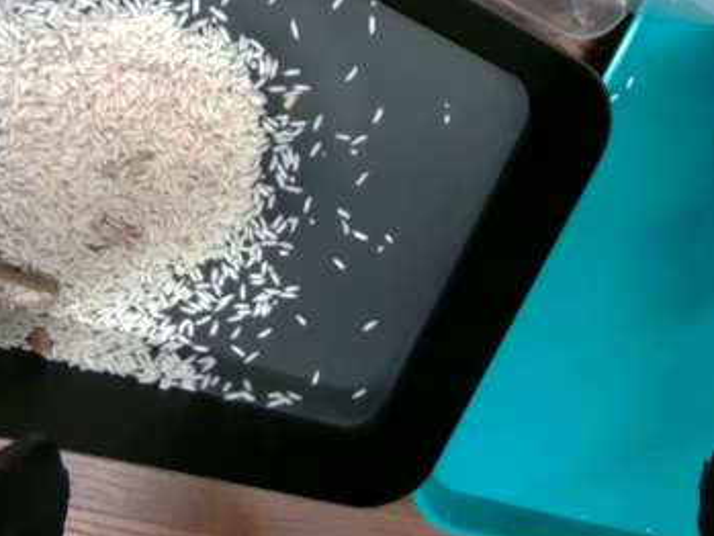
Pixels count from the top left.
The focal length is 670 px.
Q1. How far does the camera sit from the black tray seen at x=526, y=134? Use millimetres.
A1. 264 mm

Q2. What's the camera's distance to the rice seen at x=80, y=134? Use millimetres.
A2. 224 mm

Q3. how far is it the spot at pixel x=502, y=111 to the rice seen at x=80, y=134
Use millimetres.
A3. 155 mm

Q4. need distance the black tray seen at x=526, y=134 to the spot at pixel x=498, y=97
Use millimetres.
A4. 20 mm

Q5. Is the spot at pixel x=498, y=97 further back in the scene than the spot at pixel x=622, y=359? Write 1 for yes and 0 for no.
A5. 0

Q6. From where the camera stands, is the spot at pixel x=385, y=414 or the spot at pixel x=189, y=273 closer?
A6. the spot at pixel x=189, y=273

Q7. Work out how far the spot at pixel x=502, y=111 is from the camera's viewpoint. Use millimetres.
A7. 260 mm

